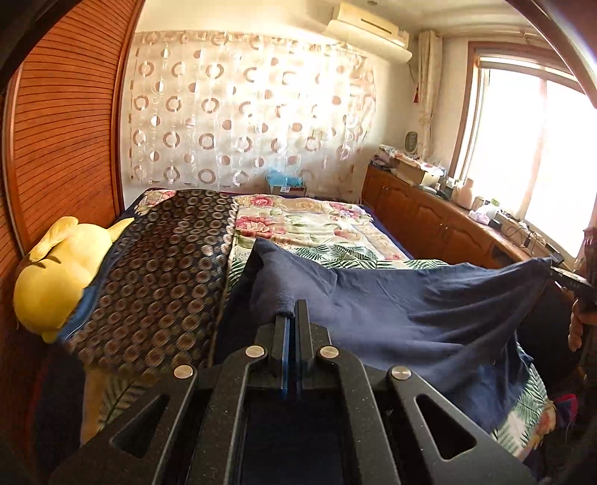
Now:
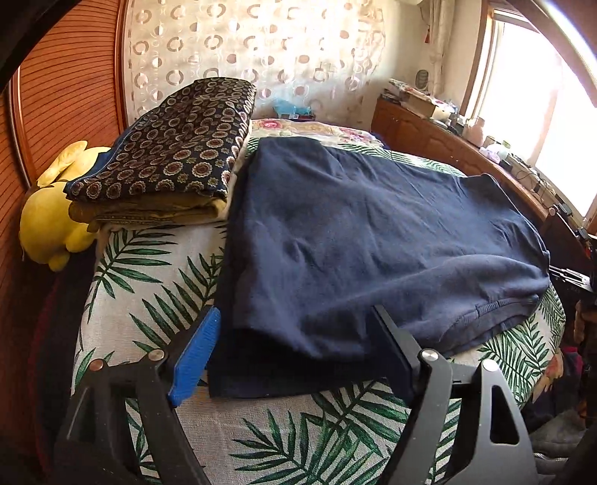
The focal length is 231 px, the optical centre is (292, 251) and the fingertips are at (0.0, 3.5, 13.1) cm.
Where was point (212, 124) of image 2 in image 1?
[189, 282]
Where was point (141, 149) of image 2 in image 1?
[123, 297]
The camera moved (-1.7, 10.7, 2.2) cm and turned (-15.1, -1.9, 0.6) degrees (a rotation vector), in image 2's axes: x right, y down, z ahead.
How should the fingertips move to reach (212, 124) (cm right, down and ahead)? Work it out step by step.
Same point in image 1: (189, 282)
Lens distortion: too large to triangulate
Depth: about 20.3 cm
Right of the camera: about -8.3 cm
Down from the camera: about -13.2 cm
From the fingertips = (right, down, depth) - fingertips = (-8.3, -13.2, 20.3) - (0.0, 3.5, 13.1) = (-8.3, -16.7, 7.2) cm
Is that point where the fingertips would close? no
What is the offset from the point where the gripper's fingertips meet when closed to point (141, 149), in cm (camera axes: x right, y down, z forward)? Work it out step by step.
Same point in image 1: (123, 297)
Lens distortion: too large to triangulate
Depth: about 19.1 cm
Right of the camera: about -16.3 cm
Down from the camera: about -11.0 cm
From the fingertips = (right, down, depth) - fingertips = (-16.3, -11.0, 19.1) - (0.0, 3.5, 13.1) = (-16.3, -14.5, 6.0) cm
Is that point where the fingertips would close? no
